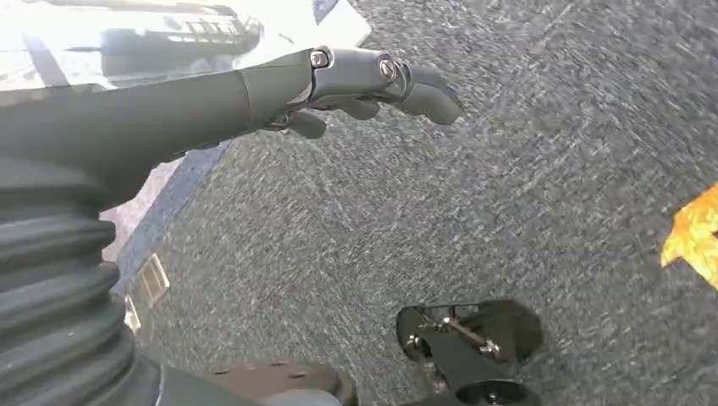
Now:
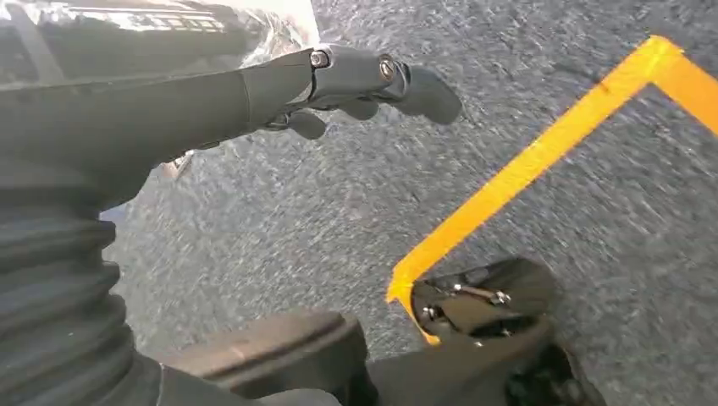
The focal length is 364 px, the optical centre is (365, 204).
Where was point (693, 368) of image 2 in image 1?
out of view
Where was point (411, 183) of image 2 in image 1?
[408, 202]
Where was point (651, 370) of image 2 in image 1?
out of view
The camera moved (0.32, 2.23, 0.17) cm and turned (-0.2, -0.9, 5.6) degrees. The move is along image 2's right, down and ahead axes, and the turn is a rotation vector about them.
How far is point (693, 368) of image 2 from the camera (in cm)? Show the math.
Same point in image 1: out of view, so can't triangulate
Depth by eye ≈ 42.1 cm
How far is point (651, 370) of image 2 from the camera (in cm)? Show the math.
Same point in image 1: out of view, so can't triangulate
Depth by eye ≈ 43.8 cm
